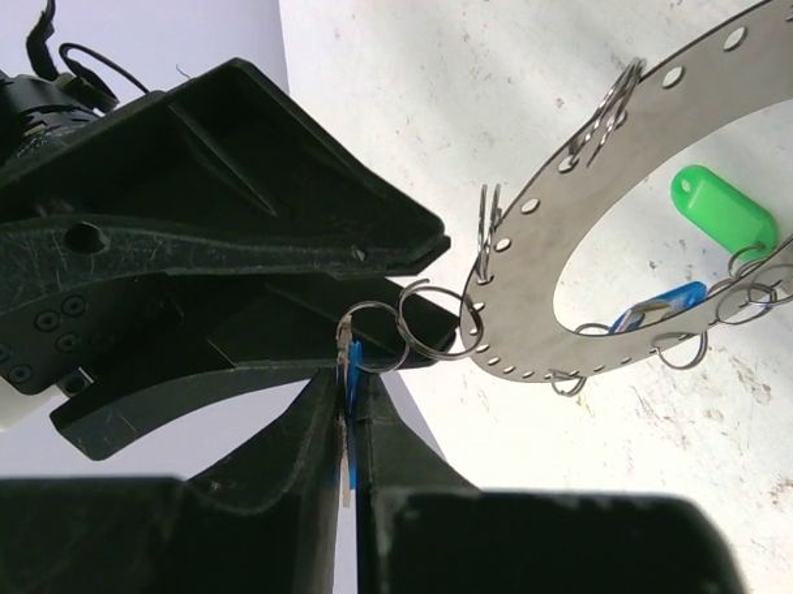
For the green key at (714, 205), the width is 1.9 cm.
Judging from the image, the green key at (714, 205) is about 4.7 cm long.
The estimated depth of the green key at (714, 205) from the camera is 21.7 cm.
